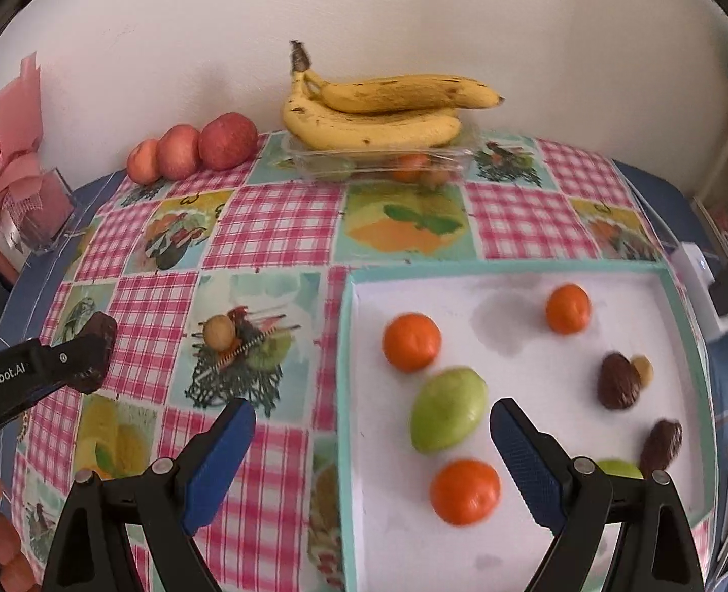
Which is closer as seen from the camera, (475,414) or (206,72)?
(475,414)

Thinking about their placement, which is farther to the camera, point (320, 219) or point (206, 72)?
point (206, 72)

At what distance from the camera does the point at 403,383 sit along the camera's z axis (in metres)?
0.189

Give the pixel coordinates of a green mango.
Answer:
(448, 408)

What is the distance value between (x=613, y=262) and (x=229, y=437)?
0.274m

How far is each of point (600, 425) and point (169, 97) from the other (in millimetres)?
629

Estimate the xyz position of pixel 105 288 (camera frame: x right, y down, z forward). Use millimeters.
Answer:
(-295, -15, 265)

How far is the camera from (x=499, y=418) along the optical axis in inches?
3.80

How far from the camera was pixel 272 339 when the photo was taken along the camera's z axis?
220mm

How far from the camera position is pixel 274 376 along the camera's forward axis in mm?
204

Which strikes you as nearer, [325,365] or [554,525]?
[554,525]

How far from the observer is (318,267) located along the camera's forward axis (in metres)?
0.243

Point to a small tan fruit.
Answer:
(644, 370)

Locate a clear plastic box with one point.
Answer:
(382, 162)

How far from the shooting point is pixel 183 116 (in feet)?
1.192

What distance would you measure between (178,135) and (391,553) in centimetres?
47.9

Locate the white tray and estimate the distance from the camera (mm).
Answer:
[504, 284], 213 mm

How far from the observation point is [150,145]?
33.6cm

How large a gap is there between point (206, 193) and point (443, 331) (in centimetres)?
30.9

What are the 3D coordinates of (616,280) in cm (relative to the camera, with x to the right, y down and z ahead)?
(21.8, -1.8, 20.5)

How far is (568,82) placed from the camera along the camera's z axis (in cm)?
27.1
